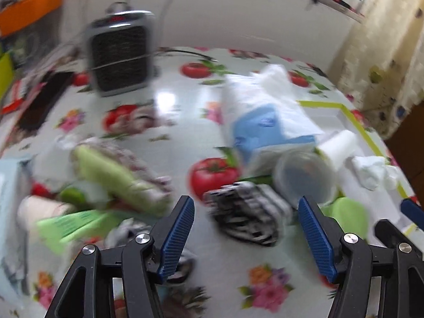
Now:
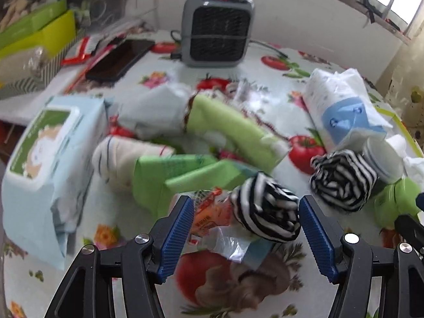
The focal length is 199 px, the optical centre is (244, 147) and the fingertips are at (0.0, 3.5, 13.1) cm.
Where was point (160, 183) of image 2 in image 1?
[59, 240]
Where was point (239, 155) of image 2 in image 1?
[123, 203]
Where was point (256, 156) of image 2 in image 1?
[134, 203]
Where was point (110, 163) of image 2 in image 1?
[27, 224]
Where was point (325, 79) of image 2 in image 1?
[233, 87]
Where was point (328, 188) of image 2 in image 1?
[232, 224]
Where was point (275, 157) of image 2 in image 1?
[146, 204]
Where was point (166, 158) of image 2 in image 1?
[58, 218]
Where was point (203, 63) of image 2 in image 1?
[113, 91]
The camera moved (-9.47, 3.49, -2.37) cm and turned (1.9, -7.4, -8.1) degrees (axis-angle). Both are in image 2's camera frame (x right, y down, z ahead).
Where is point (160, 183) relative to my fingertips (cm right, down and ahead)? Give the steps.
Same point in image 1: (59, 240)
Lens distortion: too large to triangulate
Estimated depth ≈ 14.4 cm
Right of the camera ≈ -6.6 cm
Down from the camera ≈ 2.8 cm
Offset = (right, down, depth) - fingertips = (-6.6, 2.8, 14.4) - (0.0, 3.5, 13.1) = (-6.6, -0.7, 1.3) cm
Would closing now pinch that exact spot? no
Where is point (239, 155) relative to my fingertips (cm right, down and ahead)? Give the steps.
Same point in image 1: (123, 203)
Lens distortion: too large to triangulate
Estimated depth ≈ 20.0 cm
Right of the camera = (x - centre x) · depth / focal length = (239 - 244) · 20.0 / 199 = -0.5 cm
Down from the camera = (y - centre y) · depth / focal length = (155 - 147) · 20.0 / 199 = 0.8 cm
Offset = (right, down, depth) - fingertips = (-0.5, 0.8, 20.0) - (0.0, 3.5, 13.1) = (-0.5, -2.7, 6.9) cm
Would closing now pinch that exact spot? no
